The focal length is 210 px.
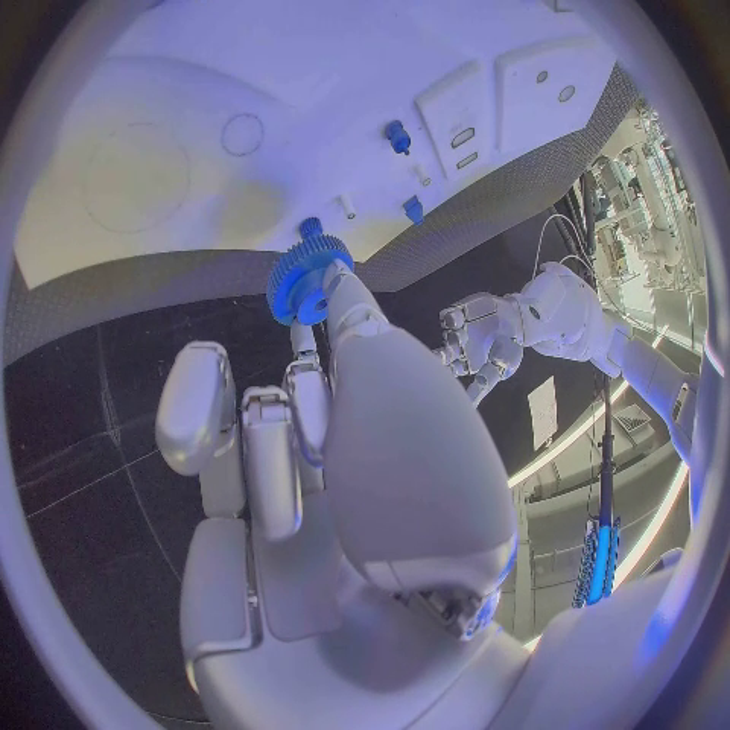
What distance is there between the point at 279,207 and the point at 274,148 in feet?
0.167

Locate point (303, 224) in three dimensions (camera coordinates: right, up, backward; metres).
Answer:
(-0.051, 0.105, -0.170)

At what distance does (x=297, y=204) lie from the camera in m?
0.147

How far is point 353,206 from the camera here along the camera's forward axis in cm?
18.3

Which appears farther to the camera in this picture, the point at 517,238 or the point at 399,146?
the point at 517,238

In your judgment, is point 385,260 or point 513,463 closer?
point 385,260

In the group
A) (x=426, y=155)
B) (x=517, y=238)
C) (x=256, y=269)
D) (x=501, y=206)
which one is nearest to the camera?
(x=426, y=155)

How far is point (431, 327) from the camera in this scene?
908mm

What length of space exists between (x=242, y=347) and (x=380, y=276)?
20.74 inches

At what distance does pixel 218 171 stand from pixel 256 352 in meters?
0.687

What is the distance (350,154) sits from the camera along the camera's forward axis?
0.121 metres

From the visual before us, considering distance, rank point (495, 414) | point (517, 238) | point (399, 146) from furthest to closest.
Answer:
1. point (495, 414)
2. point (517, 238)
3. point (399, 146)

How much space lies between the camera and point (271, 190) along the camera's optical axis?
0.121 m

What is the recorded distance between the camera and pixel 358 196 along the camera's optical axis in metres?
0.173

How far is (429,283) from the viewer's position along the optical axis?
2.869 ft

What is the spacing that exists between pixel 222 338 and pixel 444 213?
0.706 metres

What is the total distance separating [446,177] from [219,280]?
264mm

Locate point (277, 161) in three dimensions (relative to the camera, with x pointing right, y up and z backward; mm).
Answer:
(-52, 104, -101)

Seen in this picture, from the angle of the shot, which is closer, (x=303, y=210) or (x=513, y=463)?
(x=303, y=210)

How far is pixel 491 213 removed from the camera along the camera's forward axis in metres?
0.327

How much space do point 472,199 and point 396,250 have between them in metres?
0.150

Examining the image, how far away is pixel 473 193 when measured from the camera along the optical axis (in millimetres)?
236

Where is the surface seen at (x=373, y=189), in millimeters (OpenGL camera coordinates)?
(14, 135, -170)
